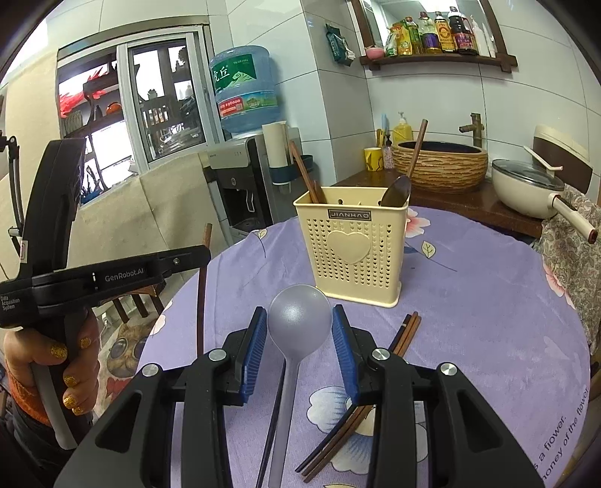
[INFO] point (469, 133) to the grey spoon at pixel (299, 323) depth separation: 60 cm.
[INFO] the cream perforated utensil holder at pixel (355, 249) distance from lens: 28 cm.
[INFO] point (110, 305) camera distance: 79 cm.
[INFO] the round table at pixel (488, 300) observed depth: 26 cm.
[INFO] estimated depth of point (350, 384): 7 cm.
